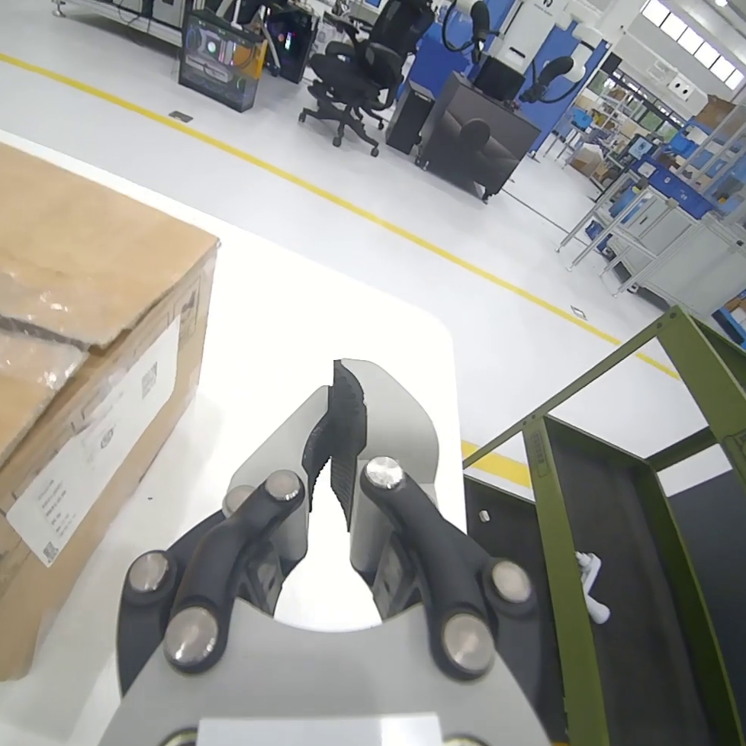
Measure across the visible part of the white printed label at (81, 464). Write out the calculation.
True size ≈ 13.0 cm
Edge pixels: (26, 543), (178, 328)
Size in the image = √((178 − 26)² + (543 − 328)²) = 263 px
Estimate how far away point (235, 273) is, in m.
0.47
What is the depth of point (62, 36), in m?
2.06
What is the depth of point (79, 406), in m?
0.15
